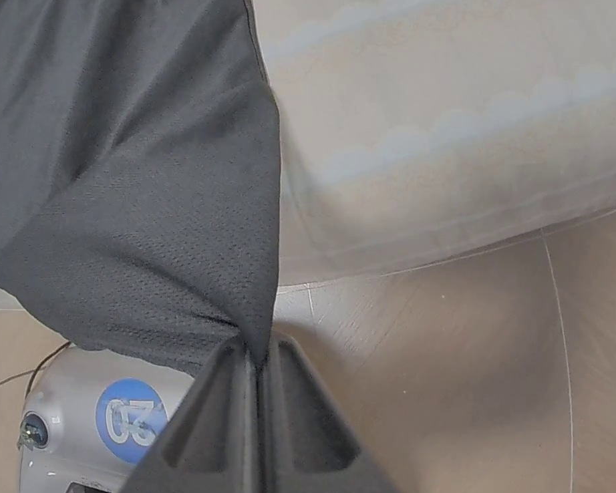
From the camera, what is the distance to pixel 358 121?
16.3 centimetres

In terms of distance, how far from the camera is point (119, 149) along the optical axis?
0.541ft

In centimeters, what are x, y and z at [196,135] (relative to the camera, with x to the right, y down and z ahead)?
(-5.5, -5.3, 15.7)

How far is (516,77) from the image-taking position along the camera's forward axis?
0.501ft

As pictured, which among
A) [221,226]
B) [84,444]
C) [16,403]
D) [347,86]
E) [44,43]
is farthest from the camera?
[16,403]

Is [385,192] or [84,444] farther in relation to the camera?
[84,444]

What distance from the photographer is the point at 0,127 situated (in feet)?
0.607

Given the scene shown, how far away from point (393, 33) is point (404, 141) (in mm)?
61

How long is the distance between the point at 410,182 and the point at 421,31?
81 mm

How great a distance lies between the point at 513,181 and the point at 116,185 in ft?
0.689

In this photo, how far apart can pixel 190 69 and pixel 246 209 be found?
0.090 metres

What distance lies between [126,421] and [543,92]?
0.449m

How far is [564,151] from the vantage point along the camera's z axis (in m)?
0.163

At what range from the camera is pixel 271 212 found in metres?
0.145

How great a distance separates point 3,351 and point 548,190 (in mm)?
1057

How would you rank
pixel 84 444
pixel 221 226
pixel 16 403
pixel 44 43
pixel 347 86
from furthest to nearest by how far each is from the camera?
pixel 16 403
pixel 84 444
pixel 44 43
pixel 347 86
pixel 221 226

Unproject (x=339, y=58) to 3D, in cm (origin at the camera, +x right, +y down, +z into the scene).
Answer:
(1.9, -9.7, 16.5)

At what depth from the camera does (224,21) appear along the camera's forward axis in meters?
0.170

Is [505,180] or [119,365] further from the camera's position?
[119,365]

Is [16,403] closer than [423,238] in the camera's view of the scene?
No

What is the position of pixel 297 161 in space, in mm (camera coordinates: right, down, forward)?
(-5, -41, 168)

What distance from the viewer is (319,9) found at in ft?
0.551

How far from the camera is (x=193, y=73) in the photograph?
164 millimetres
